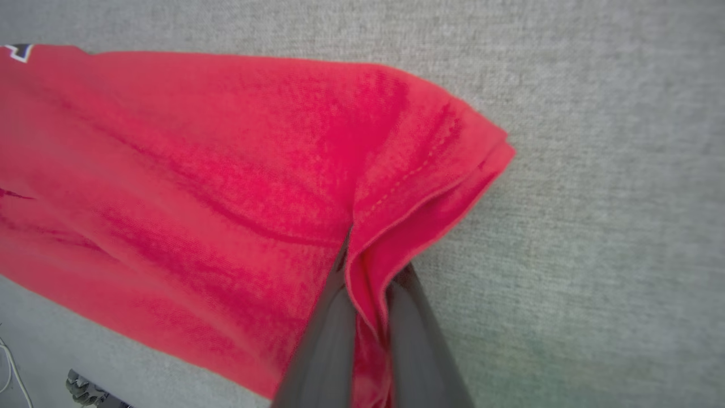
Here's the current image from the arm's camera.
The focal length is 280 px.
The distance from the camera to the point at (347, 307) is 3 in.
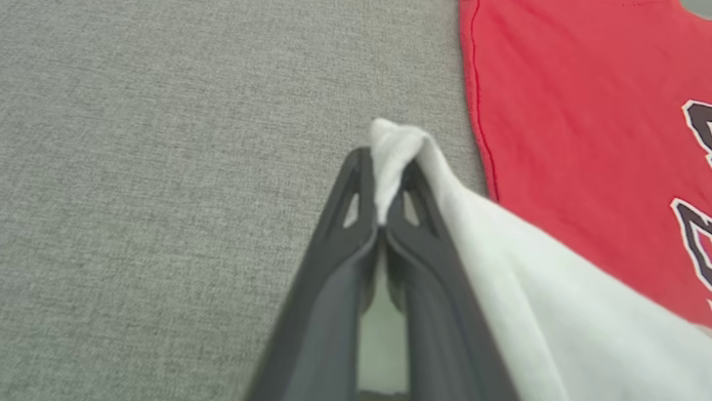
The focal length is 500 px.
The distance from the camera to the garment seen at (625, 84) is 11 in.
